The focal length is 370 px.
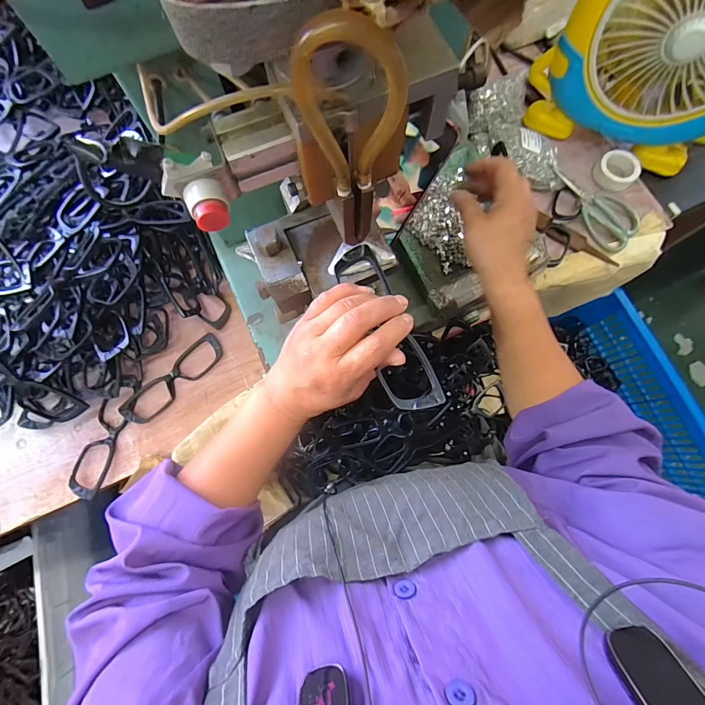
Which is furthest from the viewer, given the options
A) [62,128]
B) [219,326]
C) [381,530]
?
[62,128]

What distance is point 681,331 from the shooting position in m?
1.309

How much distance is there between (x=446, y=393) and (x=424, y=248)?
0.578 feet

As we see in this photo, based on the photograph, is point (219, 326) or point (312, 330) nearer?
point (312, 330)

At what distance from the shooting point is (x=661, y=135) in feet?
1.624

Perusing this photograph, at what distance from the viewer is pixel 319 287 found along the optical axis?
0.306 m

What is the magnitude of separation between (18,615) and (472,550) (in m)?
1.261

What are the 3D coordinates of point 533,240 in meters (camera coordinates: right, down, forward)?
(0.211, -0.131, 0.431)

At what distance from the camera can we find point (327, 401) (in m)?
0.285

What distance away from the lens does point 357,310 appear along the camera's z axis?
0.854 feet

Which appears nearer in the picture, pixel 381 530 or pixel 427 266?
pixel 381 530

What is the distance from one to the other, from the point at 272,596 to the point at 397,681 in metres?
0.084

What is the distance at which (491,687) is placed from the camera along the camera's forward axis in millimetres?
172

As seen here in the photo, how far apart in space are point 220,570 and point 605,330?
101.3 centimetres

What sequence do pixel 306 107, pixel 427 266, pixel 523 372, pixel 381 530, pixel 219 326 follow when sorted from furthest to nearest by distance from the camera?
pixel 219 326 → pixel 427 266 → pixel 523 372 → pixel 381 530 → pixel 306 107

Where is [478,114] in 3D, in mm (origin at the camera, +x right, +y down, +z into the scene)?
(181, -341, 529)

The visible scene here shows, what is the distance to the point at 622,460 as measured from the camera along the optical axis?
0.292m

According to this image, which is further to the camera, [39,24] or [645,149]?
[645,149]

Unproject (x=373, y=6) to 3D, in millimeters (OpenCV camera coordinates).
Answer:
(7, -111, 118)

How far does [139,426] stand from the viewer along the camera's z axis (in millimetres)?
460

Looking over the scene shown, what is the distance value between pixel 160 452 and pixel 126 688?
10.34 inches

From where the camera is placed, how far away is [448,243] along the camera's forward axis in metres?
0.450

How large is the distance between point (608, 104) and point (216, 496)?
2.163 ft
